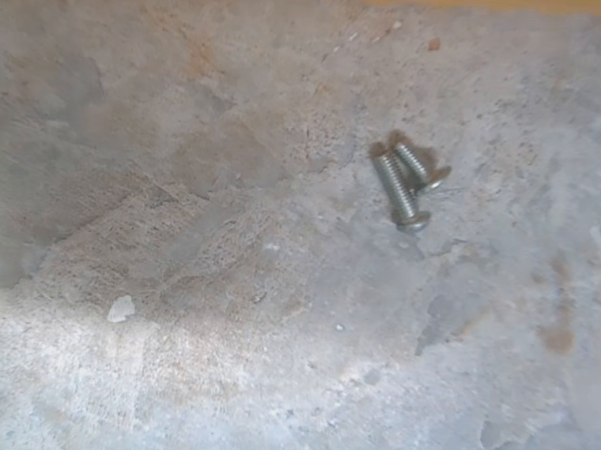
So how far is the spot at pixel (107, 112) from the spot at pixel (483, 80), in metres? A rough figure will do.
0.11 meters

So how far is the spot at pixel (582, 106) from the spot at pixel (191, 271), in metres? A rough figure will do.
0.12 meters

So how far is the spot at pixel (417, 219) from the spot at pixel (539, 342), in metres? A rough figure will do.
0.06 meters

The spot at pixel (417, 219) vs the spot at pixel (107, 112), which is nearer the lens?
The spot at pixel (107, 112)

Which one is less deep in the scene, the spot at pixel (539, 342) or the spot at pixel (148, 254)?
The spot at pixel (148, 254)

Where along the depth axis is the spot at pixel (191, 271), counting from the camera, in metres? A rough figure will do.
0.16 meters

